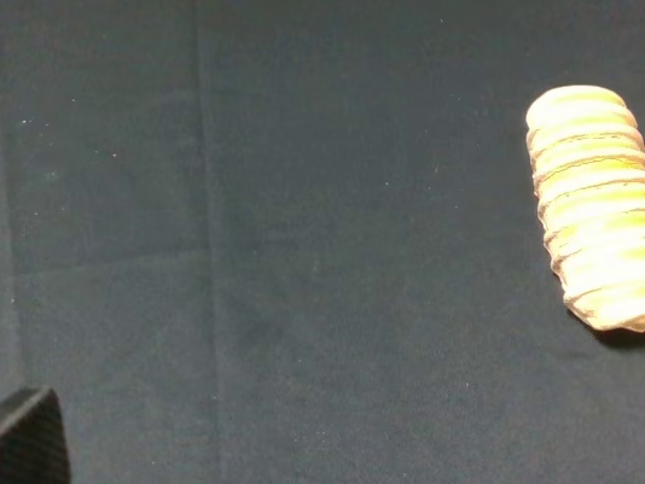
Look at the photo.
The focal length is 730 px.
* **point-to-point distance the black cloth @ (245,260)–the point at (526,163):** 17.2 cm
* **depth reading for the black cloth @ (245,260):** 39.8 cm
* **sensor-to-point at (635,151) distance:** 37.8 cm
